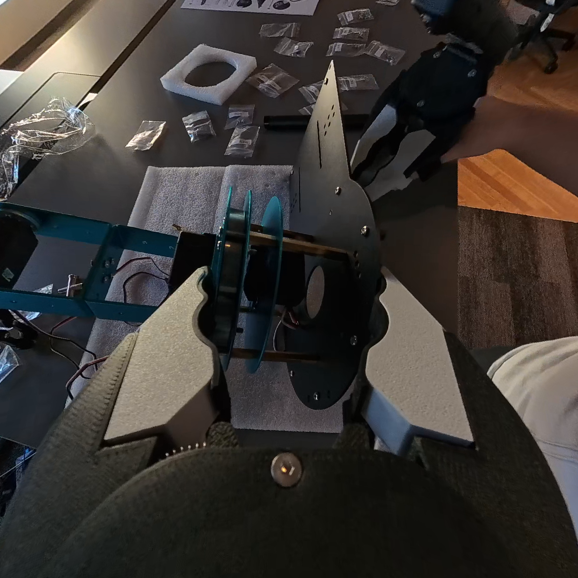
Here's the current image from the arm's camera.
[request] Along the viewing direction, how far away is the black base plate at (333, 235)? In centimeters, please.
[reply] 16.9 centimeters
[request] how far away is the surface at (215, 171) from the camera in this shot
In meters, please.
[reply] 0.352 meters
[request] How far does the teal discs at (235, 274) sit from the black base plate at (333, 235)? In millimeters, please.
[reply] 76 millimeters
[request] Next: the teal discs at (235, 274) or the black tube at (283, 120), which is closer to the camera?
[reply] the teal discs
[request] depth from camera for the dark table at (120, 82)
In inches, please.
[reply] 17.9 inches
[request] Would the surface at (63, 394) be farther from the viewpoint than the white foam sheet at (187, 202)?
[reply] no
